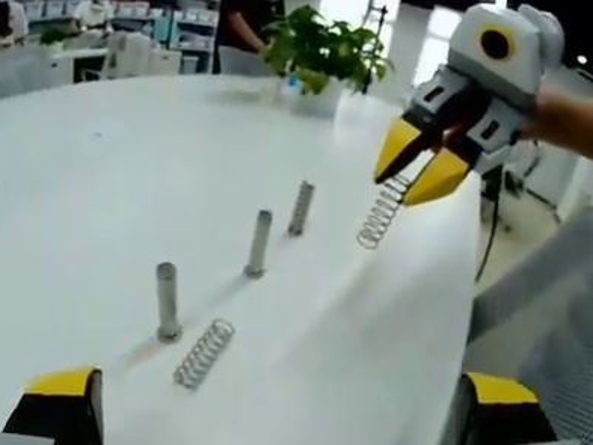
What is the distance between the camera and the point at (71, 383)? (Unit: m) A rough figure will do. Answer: 0.08 m
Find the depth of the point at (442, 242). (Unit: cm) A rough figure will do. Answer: 40 cm
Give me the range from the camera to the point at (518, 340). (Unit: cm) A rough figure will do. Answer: 24 cm
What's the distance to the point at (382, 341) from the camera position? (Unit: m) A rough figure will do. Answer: 0.23 m
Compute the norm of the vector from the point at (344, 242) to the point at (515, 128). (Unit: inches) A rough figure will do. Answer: 8 in
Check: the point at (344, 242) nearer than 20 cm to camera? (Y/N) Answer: N
